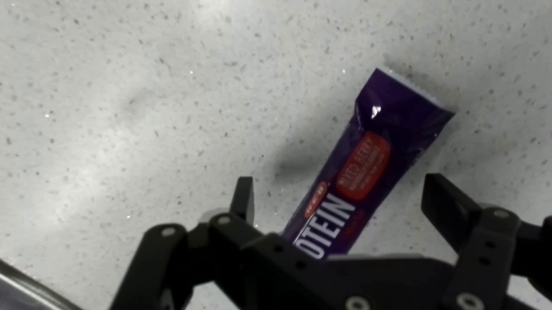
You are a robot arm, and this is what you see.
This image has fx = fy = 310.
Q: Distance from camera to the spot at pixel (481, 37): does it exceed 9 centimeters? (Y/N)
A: Y.
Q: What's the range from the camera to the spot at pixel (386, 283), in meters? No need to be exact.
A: Roughly 0.08 meters.
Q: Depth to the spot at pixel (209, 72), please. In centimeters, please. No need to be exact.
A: Its depth is about 17 centimeters.
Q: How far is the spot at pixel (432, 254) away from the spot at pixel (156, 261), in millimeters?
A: Close to 171 millimeters.
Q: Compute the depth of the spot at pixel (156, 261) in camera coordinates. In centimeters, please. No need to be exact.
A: That's 9 centimeters.
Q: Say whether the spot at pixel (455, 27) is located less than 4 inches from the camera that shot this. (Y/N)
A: N.
